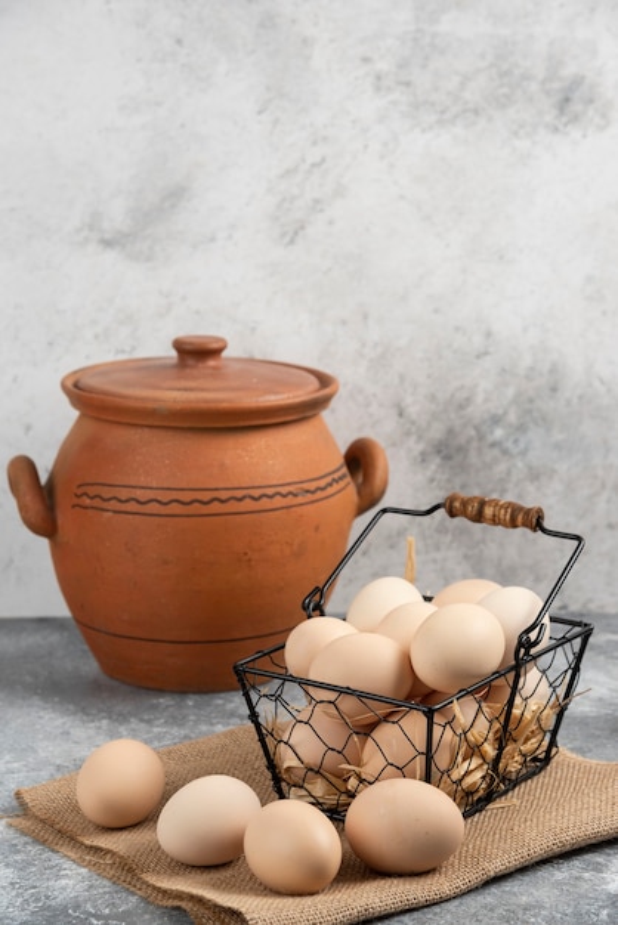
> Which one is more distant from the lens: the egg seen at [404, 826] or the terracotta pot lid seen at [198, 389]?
The farther one is the terracotta pot lid.
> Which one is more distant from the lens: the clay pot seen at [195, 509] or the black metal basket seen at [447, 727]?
The farther one is the clay pot.
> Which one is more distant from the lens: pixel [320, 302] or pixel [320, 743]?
The farther one is pixel [320, 302].
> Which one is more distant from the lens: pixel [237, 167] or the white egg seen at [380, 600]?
The farther one is pixel [237, 167].
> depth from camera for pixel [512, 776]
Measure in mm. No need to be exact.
1098 millimetres, roughly.
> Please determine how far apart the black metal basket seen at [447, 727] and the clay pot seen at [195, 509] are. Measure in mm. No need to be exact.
It's about 272 millimetres.
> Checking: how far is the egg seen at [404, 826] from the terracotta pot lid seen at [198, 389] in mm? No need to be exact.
373 millimetres or so.
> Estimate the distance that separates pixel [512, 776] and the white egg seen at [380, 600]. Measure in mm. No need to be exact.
119 millimetres or so.
